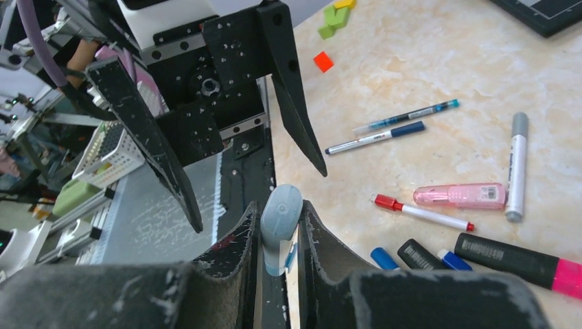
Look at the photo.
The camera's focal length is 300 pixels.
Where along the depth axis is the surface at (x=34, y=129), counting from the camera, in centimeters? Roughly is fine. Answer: 327 cm.
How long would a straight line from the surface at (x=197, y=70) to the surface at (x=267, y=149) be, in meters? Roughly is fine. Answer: Around 0.32 m.
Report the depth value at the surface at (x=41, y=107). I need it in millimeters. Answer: Maybe 2650 mm.
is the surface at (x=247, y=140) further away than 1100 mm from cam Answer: no
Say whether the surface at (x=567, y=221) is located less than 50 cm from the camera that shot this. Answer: yes
